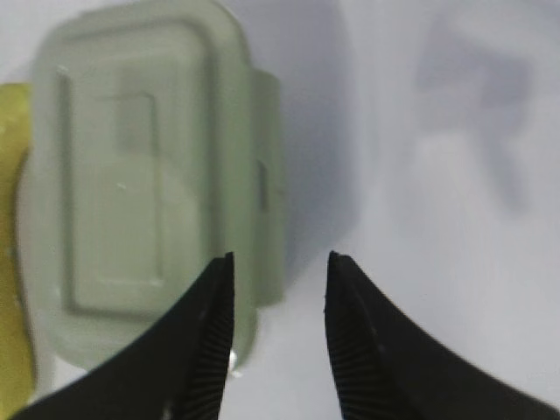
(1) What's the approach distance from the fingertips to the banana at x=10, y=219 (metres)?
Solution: 0.131 m
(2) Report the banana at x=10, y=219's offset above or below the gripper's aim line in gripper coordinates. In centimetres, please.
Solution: 4.6 cm down
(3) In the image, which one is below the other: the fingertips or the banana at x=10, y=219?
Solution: the fingertips
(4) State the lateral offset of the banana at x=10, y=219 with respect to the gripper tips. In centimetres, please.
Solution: 15.5 cm to the left
